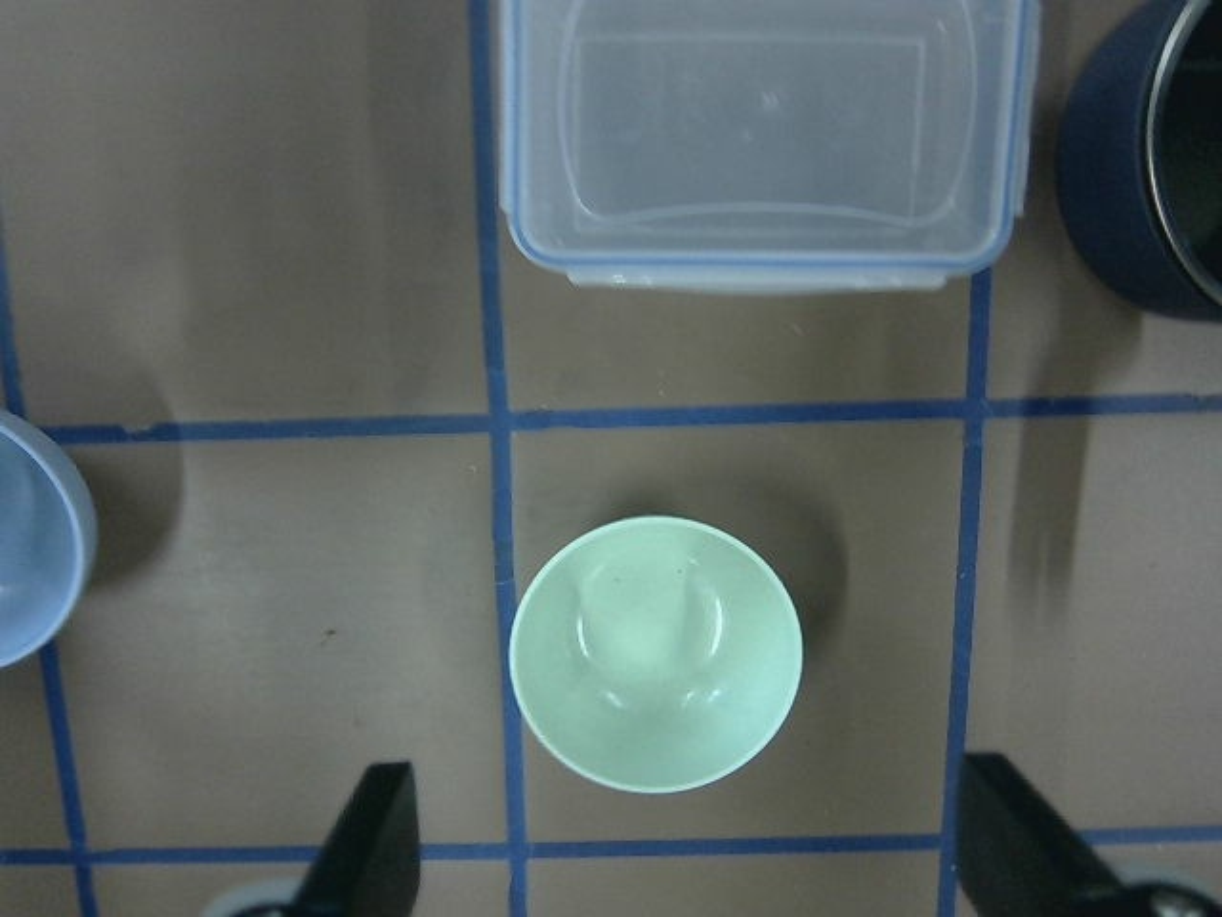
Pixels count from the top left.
### The green bowl: how wide (centimeters)? Reply in plain English.
Best guess: 13.5 cm.

